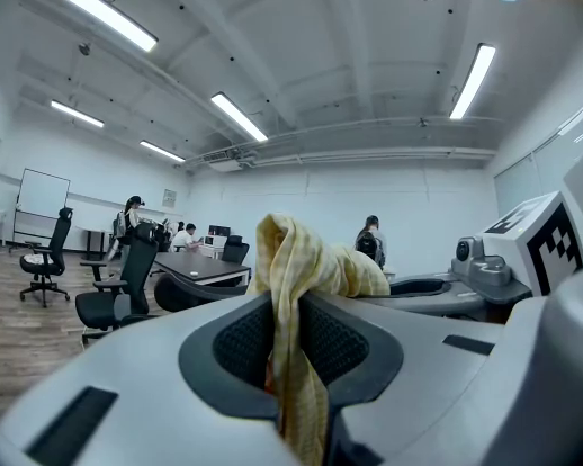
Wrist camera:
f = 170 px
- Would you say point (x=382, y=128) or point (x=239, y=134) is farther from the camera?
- point (x=239, y=134)
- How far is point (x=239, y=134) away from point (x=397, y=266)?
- approx. 4.90 m
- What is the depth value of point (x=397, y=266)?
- approx. 3.22 m
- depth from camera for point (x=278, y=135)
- approx. 3.22 m
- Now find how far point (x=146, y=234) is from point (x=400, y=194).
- approx. 4.24 m
